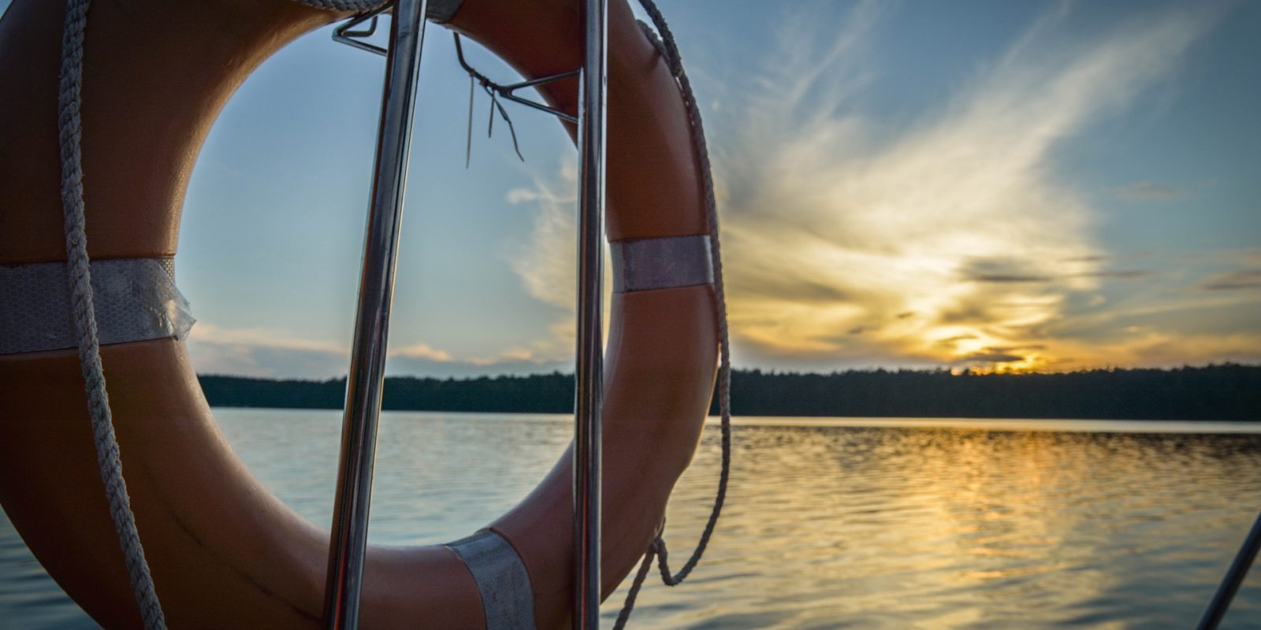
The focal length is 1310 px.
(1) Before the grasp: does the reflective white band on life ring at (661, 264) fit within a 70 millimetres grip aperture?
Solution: yes
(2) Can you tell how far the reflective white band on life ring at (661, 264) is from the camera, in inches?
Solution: 51.9 inches
